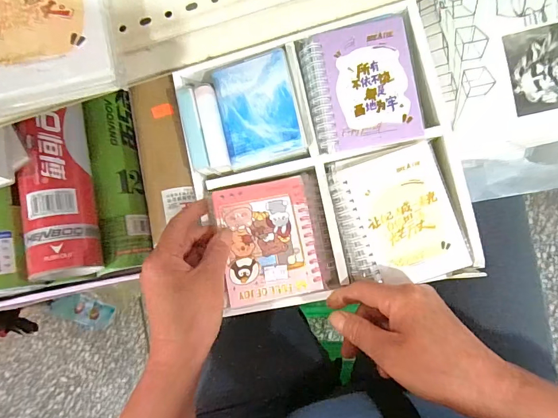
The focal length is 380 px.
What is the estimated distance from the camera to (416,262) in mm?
329

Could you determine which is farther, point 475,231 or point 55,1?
point 475,231

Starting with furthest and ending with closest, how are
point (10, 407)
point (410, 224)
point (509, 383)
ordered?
point (10, 407)
point (410, 224)
point (509, 383)

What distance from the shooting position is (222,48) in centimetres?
25.7

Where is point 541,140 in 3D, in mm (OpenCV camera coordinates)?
(275, -71, 394)

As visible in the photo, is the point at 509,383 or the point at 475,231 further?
the point at 475,231

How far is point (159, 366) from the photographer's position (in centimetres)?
28.0

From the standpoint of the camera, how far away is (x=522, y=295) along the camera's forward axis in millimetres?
375

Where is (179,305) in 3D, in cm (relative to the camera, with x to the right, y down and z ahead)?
(-7.7, 7.4, 29.0)

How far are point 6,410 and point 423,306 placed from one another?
1.17m

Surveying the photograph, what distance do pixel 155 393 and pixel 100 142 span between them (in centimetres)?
27.4

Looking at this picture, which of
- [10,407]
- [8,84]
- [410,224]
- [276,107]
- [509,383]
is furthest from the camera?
[10,407]

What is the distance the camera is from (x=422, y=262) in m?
0.33

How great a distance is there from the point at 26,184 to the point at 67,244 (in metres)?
0.07

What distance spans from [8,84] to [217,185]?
20.2cm

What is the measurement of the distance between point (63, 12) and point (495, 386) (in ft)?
1.14

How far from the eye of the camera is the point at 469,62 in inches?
15.33

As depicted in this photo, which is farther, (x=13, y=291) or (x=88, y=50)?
(x=13, y=291)

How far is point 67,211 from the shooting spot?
0.36 metres

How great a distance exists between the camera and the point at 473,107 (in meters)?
0.39

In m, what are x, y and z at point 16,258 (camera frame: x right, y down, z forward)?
(-0.253, 0.047, 0.363)

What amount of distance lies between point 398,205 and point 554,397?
0.557 ft

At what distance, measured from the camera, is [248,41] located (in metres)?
0.26
